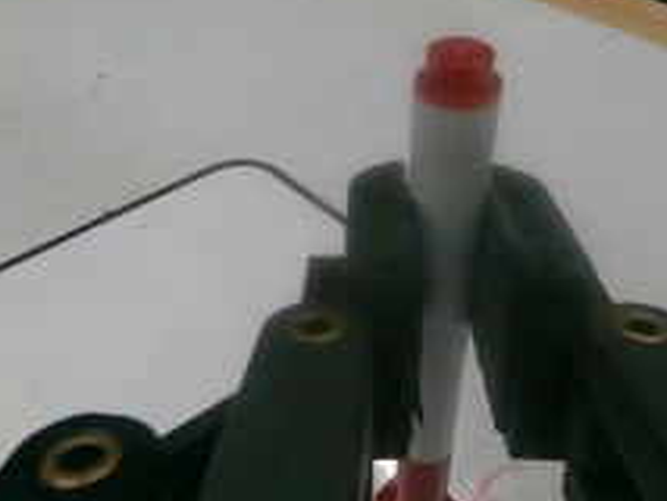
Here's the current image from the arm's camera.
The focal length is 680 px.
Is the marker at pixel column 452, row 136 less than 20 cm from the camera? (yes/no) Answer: Yes
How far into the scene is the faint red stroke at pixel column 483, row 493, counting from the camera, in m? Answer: Approximately 0.165 m
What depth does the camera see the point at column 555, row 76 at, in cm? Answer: Approximately 31.7 cm
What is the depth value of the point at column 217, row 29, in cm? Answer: Approximately 36.7 cm
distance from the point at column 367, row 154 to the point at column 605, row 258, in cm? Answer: Approximately 10.3 cm
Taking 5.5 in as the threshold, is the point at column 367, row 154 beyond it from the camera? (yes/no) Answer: Yes
